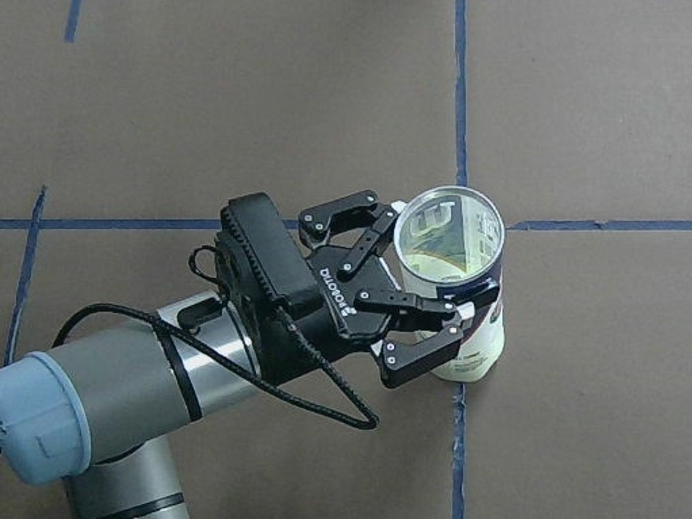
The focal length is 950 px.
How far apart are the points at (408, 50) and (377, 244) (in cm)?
38.0
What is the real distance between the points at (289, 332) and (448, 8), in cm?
51.8
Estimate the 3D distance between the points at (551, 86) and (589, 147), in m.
0.077
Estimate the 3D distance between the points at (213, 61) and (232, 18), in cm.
5.3
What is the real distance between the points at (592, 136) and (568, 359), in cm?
23.5
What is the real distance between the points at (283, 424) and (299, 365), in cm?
22.1
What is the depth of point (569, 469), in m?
0.817
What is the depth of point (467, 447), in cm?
82.2
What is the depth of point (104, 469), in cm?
64.6
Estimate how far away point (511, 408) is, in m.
0.832
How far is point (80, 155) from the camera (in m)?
0.926
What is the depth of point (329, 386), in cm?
84.6
